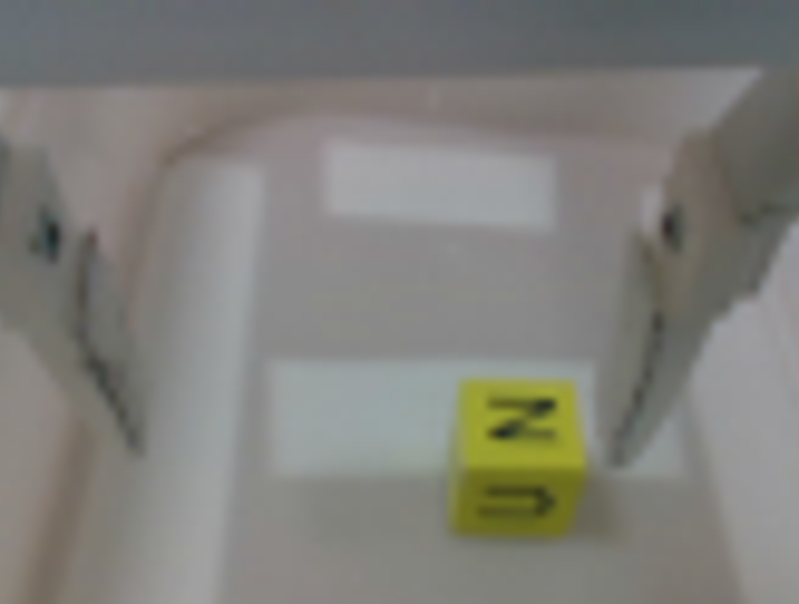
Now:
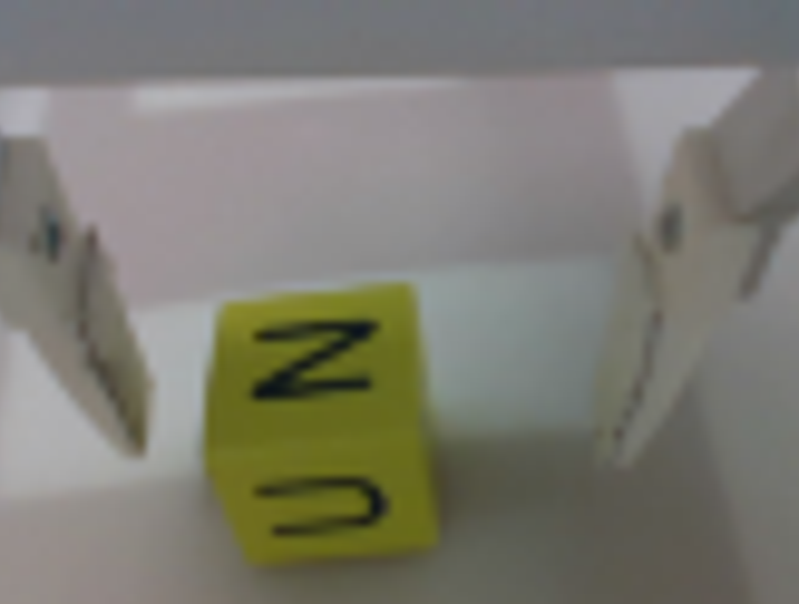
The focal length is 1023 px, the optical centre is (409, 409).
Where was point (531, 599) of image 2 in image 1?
[615, 570]
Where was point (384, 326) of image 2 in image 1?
[559, 405]
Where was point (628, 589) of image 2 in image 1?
[670, 570]
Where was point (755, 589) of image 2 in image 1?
[739, 577]
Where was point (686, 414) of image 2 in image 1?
[701, 473]
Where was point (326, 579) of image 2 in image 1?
[494, 547]
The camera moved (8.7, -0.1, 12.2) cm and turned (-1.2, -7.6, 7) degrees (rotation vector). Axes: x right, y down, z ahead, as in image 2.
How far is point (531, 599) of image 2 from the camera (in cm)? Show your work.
Match in image 1: (615, 570)
Lens distortion: small
With the camera's turn undone = (615, 570) rotated by (1.2, 7.6, -7) degrees = (778, 518)
Parallax in x = 778 - 531 = 247 px
Pixels from centre = 778 - 409 = 369 px
Depth = (focal length · move right - pixels from centre · move ahead) / parallax = (1023 · 8.7 - 369 · 12.2) / 247 = (8900.1 - 4501.8) / 247 = 4398.3 / 247 = 17.8 cm
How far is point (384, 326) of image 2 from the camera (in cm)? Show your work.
Match in image 1: (559, 405)
Lens distortion: small
With the camera's turn undone = (559, 405) rotated by (1.2, 7.6, -7) degrees = (698, 356)
Parallax in x = 698 - 384 = 314 px
Pixels from centre = 698 - 409 = 289 px
Depth = (focal length · move right - pixels from centre · move ahead) / parallax = (1023 · 8.7 - 289 · 12.2) / 314 = (8900.1 - 3525.8) / 314 = 5374.3 / 314 = 17.1 cm
